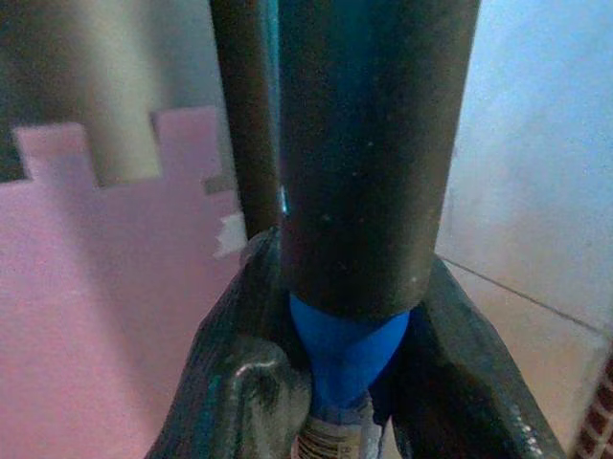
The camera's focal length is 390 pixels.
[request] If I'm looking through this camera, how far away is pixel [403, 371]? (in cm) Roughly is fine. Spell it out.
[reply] Seven centimetres.
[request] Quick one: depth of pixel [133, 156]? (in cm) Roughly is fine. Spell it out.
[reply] Twenty-eight centimetres.
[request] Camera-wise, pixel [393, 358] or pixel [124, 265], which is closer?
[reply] Pixel [393, 358].
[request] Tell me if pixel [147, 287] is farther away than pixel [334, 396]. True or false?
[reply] True.
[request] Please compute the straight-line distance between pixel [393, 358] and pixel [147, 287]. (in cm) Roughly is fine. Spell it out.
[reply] Twenty-nine centimetres.
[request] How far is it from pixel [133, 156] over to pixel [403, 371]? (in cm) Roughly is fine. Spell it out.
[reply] Twenty-seven centimetres.
